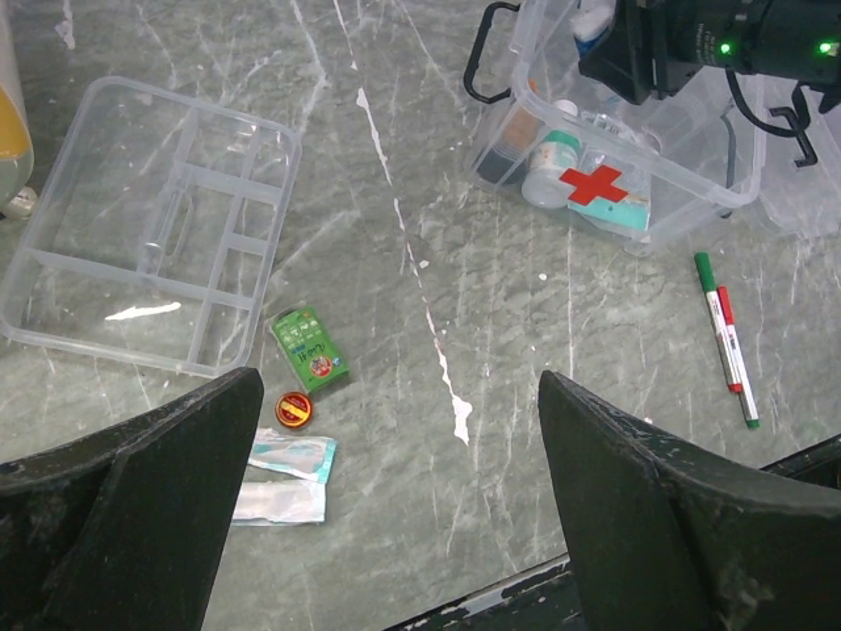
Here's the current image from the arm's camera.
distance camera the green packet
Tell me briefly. About 0.37 metres from the camera.
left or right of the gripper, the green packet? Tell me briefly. left
